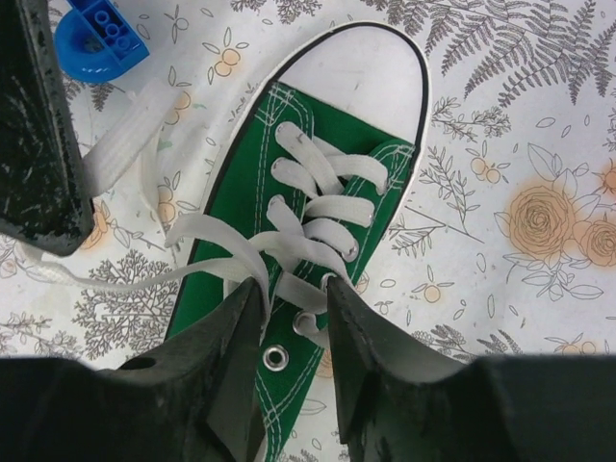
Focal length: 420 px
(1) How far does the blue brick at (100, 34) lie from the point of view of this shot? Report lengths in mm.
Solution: 201 mm.
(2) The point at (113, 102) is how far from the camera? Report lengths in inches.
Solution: Close to 8.5 in.
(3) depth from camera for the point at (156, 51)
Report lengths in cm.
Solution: 22.0 cm.
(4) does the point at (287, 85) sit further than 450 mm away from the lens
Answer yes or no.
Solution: No.
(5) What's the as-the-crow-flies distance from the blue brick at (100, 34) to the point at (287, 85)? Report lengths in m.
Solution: Straight line: 0.097 m.
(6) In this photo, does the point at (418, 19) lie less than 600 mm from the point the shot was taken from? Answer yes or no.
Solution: Yes.
